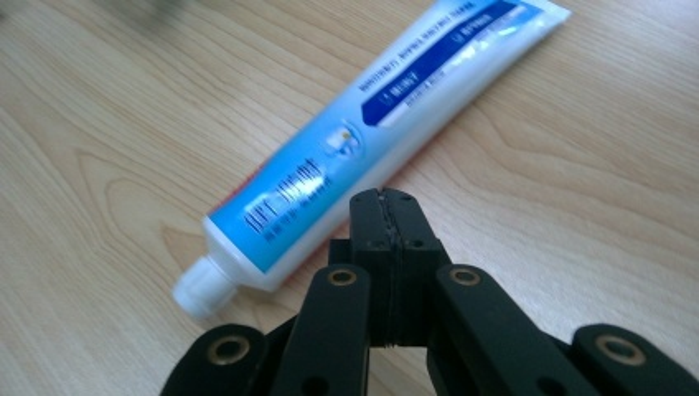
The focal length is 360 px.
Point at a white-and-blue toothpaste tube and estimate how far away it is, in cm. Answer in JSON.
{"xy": [467, 38], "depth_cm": 15.3}
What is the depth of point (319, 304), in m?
0.064
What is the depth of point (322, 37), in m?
0.194
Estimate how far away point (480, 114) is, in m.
0.165
